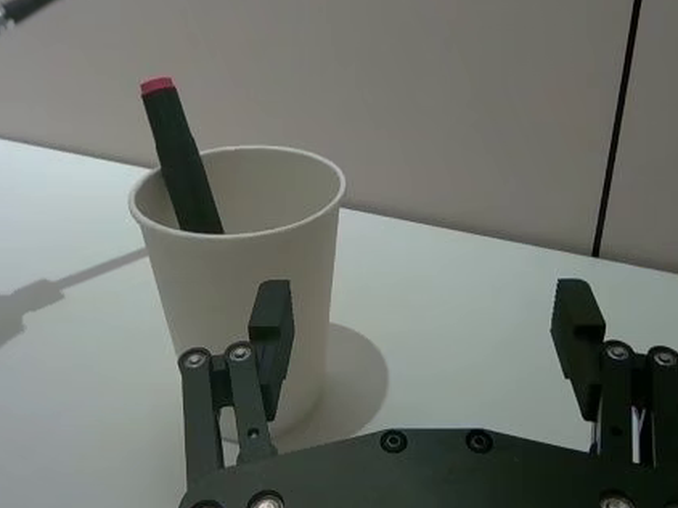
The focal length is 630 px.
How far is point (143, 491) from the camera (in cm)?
25.7
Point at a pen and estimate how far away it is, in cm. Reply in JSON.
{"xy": [182, 169], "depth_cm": 27.0}
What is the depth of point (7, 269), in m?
0.40
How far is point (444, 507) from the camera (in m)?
0.10
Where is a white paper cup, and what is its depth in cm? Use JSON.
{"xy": [278, 196], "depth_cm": 30.7}
